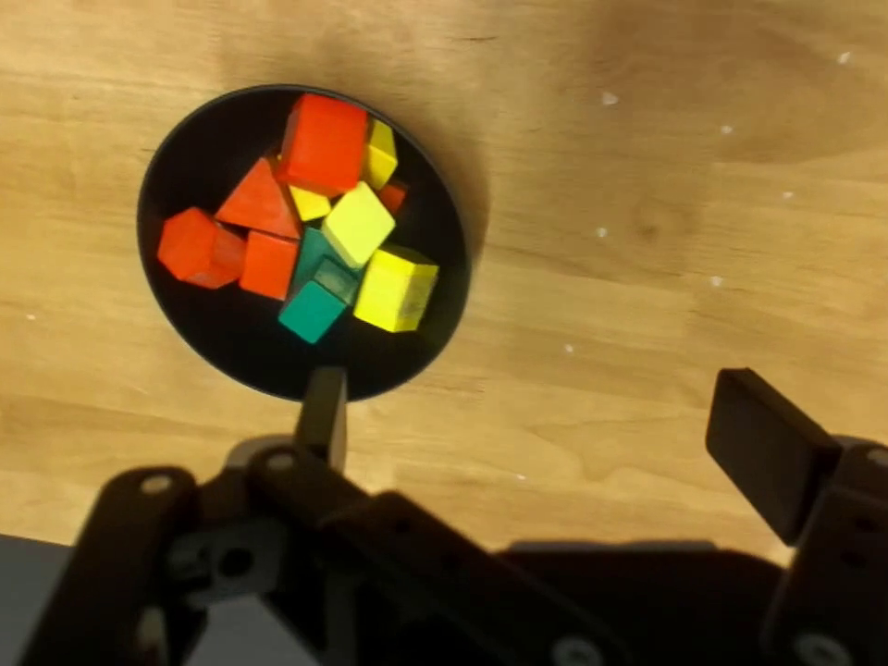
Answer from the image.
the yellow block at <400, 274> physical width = 4 cm.
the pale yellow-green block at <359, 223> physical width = 3 cm.
